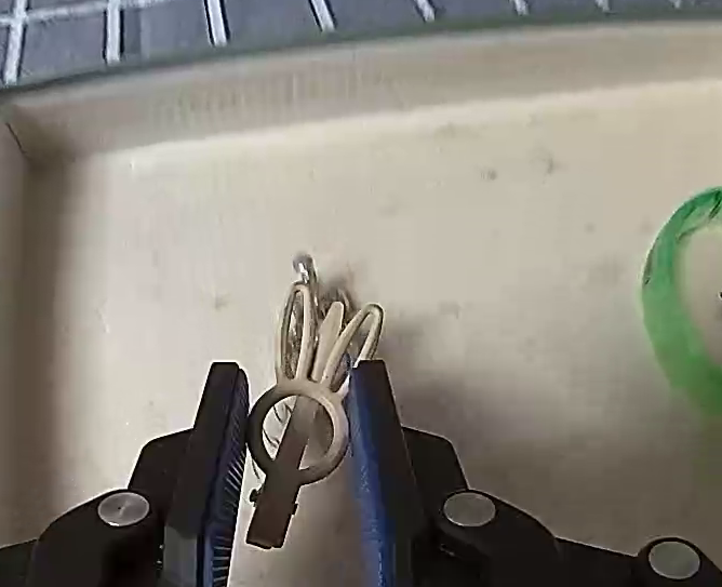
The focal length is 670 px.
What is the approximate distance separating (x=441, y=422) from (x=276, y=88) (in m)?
0.101

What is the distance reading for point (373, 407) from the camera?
0.344 feet

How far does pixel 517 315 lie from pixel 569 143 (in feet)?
0.214

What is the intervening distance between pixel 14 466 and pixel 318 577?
7.2cm

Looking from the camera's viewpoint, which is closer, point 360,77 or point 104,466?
point 104,466

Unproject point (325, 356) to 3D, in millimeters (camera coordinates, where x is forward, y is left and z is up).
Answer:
(136, 7, -13)

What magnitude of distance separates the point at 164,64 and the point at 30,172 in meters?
0.051

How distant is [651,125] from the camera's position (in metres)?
0.205

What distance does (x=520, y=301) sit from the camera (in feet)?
0.557

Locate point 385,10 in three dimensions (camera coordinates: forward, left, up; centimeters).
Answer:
(23.4, -1.0, 10.5)

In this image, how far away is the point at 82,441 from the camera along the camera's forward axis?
14.4 cm

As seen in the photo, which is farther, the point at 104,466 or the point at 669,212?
the point at 669,212

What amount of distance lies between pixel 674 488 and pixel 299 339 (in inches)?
3.86

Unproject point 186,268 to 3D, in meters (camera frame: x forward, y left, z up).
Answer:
(0.169, 0.045, 0.006)

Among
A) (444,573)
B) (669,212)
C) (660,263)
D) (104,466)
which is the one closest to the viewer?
(444,573)

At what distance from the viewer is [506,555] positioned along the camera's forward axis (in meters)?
0.074

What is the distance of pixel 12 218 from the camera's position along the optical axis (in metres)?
0.158

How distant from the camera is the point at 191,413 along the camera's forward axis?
0.150 m

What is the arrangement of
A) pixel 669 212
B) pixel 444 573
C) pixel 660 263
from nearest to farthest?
pixel 444 573 < pixel 660 263 < pixel 669 212

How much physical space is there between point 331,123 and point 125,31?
3.66 inches

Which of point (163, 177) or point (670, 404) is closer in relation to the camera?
point (670, 404)

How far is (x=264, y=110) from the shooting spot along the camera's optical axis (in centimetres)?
18.5

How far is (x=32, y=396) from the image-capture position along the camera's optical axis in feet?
0.480
